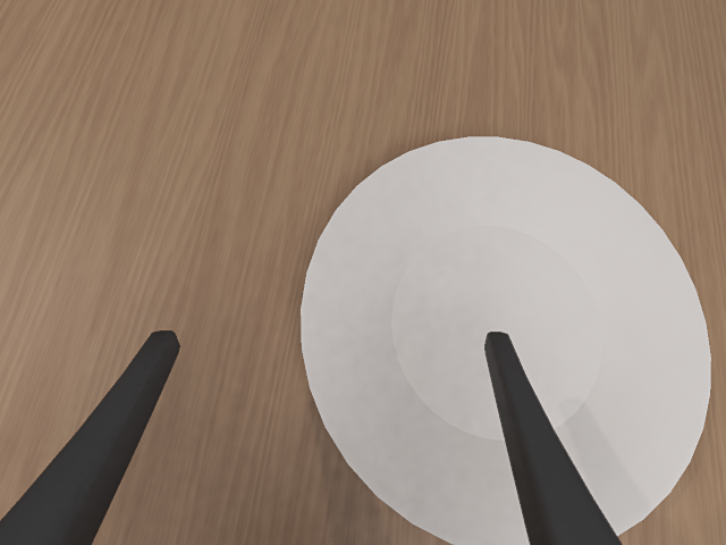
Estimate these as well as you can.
Give me the range from the camera to the point at (30, 395).
6.5 in.
Give me the range from the camera to the plate @ (529, 279).
7.4 in.
Give me the range from the camera to the point at (303, 249).
7.5 in.
Give me the range from the camera to the point at (1, 279).
7.0 in.
Give me the range from the camera to the point at (251, 56).
8.6 in.
Give me the range from the camera to the point at (463, 99).
8.6 in.
Depth to the point at (323, 236), please.
6.7 in.
